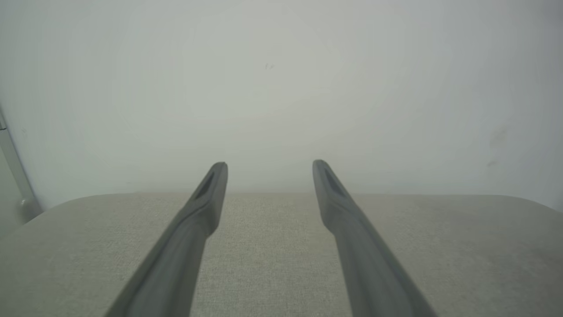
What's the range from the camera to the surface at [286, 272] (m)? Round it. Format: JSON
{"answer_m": 0.26}
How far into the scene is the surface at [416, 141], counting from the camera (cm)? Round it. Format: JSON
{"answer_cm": 63}
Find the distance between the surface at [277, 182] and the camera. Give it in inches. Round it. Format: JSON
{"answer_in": 25}
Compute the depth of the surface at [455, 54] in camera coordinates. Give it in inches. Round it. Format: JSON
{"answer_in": 22}
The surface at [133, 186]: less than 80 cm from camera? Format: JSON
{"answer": true}
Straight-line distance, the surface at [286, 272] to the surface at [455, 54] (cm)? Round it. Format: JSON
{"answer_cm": 67}
